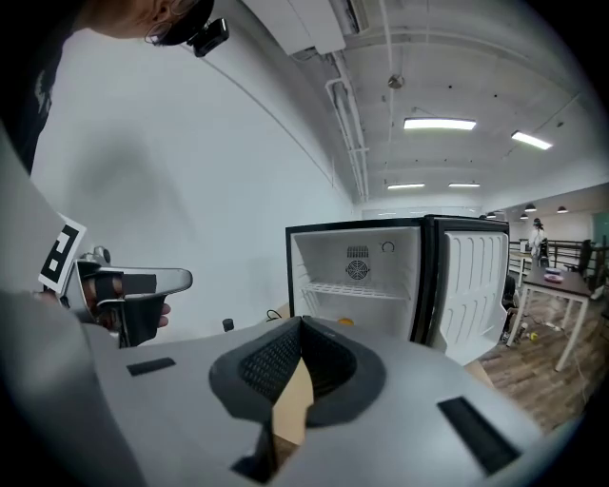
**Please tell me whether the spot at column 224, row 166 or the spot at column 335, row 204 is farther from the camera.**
the spot at column 335, row 204

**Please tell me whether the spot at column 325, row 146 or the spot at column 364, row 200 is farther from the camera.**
the spot at column 364, row 200

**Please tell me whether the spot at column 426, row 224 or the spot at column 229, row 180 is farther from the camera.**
the spot at column 229, row 180

